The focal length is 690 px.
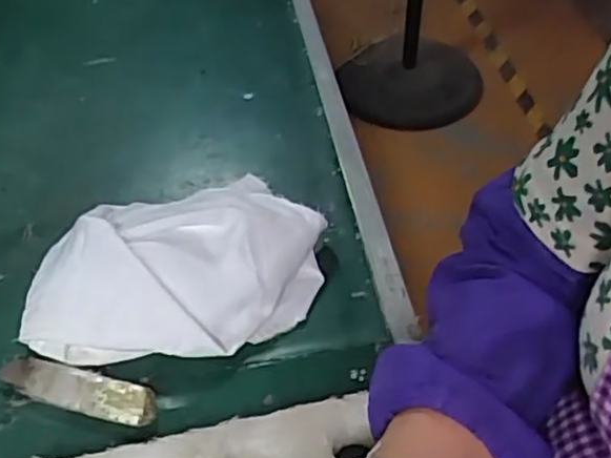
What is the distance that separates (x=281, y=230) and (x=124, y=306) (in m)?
0.121

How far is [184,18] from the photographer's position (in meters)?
0.780

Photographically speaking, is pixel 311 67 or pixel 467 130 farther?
pixel 467 130

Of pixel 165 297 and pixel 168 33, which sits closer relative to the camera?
pixel 165 297

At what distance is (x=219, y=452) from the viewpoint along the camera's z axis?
39.0 cm

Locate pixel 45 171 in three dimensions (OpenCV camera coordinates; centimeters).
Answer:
(-22.7, -5.0, 60.1)

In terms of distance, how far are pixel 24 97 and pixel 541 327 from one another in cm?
53.8

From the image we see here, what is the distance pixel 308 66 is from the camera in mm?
702

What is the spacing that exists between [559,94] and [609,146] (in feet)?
5.595

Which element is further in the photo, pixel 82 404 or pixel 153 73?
pixel 153 73

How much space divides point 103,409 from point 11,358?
85mm

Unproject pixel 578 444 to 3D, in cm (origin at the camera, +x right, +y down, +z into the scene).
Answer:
(15.0, 11.8, 37.5)

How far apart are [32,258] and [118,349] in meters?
0.128

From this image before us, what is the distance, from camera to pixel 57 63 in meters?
0.716

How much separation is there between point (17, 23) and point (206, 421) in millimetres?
537

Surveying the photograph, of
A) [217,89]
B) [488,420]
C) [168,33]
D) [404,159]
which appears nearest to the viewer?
[488,420]

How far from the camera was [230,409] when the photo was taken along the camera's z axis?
0.449 meters

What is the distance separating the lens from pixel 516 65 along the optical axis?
197.9cm

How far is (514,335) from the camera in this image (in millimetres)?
346

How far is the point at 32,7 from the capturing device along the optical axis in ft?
2.571

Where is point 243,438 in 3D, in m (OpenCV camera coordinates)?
(-0.036, 0.120, 0.395)

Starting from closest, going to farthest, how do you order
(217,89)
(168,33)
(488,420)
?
1. (488,420)
2. (217,89)
3. (168,33)

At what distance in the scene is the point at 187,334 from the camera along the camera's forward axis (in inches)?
18.09
